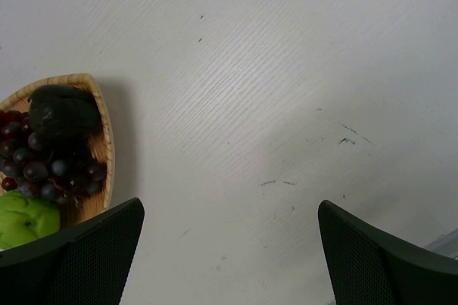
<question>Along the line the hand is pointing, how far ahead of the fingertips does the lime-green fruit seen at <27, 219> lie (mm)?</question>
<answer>66mm.</answer>
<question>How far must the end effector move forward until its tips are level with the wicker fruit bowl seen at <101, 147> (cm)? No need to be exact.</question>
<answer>14cm.</answer>
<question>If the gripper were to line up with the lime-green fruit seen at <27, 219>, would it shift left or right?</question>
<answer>Left.</answer>
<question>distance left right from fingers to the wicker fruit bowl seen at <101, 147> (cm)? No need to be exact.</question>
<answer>15cm to the left.</answer>
